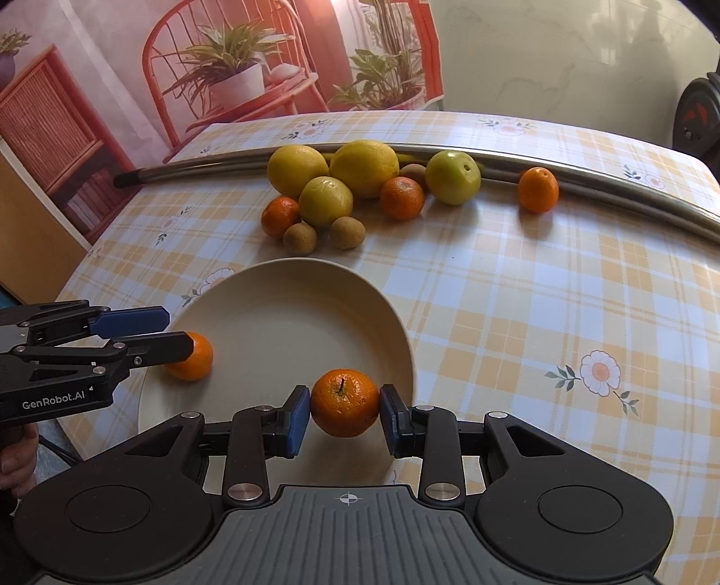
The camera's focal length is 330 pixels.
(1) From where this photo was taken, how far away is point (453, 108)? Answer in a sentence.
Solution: It's 113.3 cm away.
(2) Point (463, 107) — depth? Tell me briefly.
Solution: About 111.4 cm.
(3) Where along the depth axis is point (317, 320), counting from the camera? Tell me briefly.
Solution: Roughly 23.5 cm.
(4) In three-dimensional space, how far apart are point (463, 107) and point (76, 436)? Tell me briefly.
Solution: Around 150.2 cm.
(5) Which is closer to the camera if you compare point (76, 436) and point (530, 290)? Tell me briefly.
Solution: Looks like point (530, 290).
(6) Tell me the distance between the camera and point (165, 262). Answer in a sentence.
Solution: Point (165, 262) sits about 34.1 cm away.
